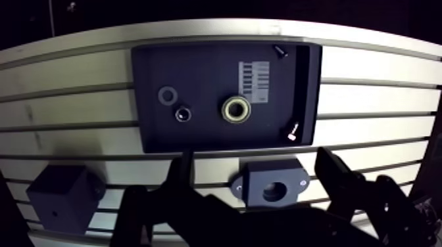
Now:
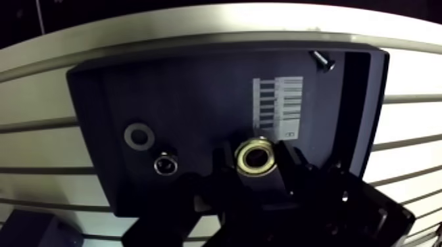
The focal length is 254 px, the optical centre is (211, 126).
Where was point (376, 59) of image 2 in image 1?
[313, 50]
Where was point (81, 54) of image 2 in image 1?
[134, 42]
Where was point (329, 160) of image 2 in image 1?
[291, 120]
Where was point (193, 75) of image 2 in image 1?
[204, 58]
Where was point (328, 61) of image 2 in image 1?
[284, 52]
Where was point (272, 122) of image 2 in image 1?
[251, 90]
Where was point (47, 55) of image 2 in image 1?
[110, 40]
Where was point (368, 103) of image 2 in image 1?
[311, 77]
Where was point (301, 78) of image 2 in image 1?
[268, 62]
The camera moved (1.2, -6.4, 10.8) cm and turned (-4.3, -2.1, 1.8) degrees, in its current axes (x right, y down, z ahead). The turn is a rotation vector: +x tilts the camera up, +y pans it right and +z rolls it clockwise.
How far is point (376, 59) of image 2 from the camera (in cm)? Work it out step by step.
Same point in image 1: (313, 50)
Lens distortion: too large to triangulate
Depth ≈ 13.6 cm
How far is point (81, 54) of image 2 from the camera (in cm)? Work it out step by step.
Same point in image 1: (134, 42)
Lens distortion: too large to triangulate
Depth ≈ 16.2 cm
